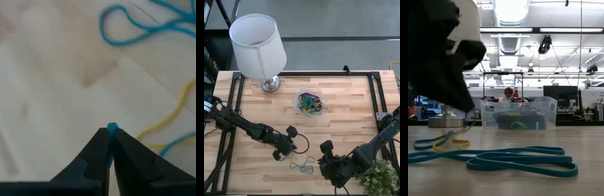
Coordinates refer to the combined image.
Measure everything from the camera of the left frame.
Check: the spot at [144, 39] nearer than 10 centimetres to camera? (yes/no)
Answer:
No.
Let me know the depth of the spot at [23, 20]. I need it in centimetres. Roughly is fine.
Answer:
That's 23 centimetres.
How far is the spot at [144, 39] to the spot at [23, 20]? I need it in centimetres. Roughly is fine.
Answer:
It's about 14 centimetres.
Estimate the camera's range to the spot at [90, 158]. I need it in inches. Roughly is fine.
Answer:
That's 3 inches.
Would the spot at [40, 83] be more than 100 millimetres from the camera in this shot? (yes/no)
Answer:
Yes.
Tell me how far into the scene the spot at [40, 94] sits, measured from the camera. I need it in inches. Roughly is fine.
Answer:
About 8 inches from the camera.
